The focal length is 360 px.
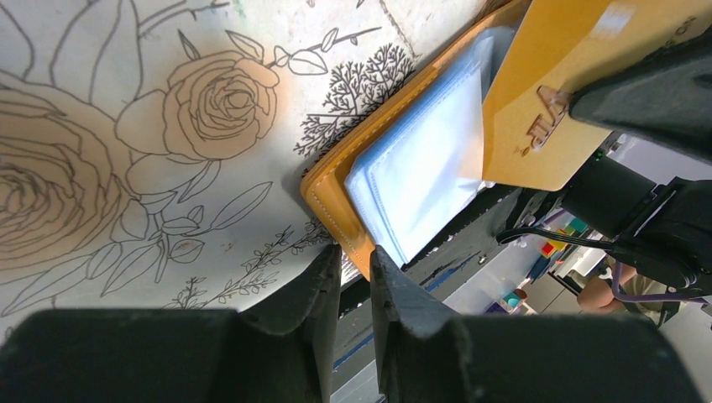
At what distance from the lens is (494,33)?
0.403ft

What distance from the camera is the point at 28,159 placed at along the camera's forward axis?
0.061m

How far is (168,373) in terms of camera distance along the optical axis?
31 millimetres

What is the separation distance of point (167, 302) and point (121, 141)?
0.056 metres

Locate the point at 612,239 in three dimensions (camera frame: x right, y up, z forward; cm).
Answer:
(23.3, -3.1, 32.8)

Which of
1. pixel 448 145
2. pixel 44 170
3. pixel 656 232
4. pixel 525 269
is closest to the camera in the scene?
pixel 44 170

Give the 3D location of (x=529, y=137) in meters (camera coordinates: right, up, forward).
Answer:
(0.069, 0.028, 0.145)

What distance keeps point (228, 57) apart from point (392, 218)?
8.7 centimetres

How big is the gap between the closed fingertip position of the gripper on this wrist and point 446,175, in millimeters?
50

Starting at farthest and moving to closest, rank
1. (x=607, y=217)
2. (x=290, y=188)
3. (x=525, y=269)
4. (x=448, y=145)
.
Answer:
(x=525, y=269), (x=607, y=217), (x=448, y=145), (x=290, y=188)

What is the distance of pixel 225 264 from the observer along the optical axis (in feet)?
0.368

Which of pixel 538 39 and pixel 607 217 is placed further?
pixel 607 217

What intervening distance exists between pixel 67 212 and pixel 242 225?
43 millimetres

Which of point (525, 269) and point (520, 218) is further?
point (525, 269)

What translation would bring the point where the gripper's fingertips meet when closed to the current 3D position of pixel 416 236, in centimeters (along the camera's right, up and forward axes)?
(2.9, 0.5, 1.6)

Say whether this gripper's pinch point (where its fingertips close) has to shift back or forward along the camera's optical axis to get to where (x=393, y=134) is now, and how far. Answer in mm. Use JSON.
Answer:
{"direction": "back", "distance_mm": 34}

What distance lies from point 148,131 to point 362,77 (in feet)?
0.185

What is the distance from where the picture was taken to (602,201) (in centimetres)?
32.2

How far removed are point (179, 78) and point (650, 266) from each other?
1.198 feet

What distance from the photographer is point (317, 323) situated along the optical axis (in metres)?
0.080

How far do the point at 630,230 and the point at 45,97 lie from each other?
15.01 inches

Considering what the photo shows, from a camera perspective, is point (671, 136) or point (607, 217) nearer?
point (671, 136)

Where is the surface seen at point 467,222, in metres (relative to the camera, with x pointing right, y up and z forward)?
(0.077, -0.012, 0.253)

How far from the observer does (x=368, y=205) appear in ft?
0.414

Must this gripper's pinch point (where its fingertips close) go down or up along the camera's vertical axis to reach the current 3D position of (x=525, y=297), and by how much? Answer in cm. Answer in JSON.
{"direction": "down", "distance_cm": 18.7}

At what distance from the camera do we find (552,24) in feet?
0.366

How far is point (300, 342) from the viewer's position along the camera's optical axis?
0.061 meters
